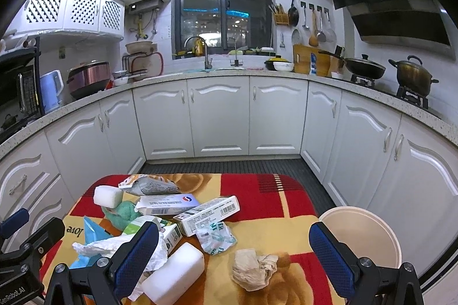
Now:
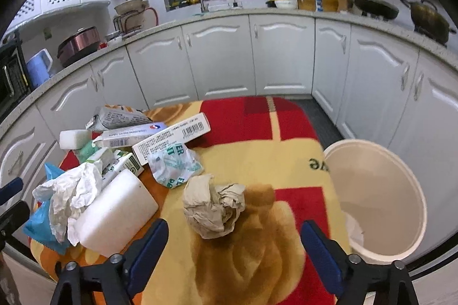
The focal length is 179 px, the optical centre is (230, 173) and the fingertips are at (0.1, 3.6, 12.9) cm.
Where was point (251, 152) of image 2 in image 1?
[269, 227]
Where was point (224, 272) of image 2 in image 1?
out of view
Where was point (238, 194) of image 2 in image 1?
[274, 262]
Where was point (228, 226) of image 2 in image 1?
[266, 282]
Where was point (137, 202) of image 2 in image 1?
[198, 268]
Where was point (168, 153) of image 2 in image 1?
[213, 229]
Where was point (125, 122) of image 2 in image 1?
[159, 190]
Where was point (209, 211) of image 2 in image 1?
[257, 274]
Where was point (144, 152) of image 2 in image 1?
[191, 226]
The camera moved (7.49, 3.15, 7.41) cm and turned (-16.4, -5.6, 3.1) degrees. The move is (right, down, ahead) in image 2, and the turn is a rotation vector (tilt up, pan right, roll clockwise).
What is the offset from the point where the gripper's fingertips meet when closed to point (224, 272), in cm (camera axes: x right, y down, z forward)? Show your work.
Match in image 1: out of view, so can't triangulate
Depth ~ 14.0 cm
Right of the camera ~ -0.6 cm
Down from the camera ~ 8.7 cm
From the fingertips = (right, down, depth) - fingertips = (-0.6, 8.7, 14.0) - (0.1, 3.6, 12.9) = (-0.7, 5.1, 1.1) cm
Would the fingertips close on that exact spot? no
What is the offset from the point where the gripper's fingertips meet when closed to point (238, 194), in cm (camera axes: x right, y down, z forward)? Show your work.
Match in image 1: (274, 262)
Lens distortion: too large to triangulate
Depth ~ 15.0 cm
Right of the camera = (x - centre x) * depth / focal length = (238 - 230) * 15.0 / 179 = 0.7 cm
Down from the camera = (y - centre y) * depth / focal length = (194 - 173) * 15.0 / 179 = 1.8 cm
From the fingertips = (right, down, depth) - fingertips = (0.7, 1.8, 15.0) - (0.1, 3.6, 12.9) = (0.6, -1.8, 2.1) cm
Would the fingertips close on that exact spot? no
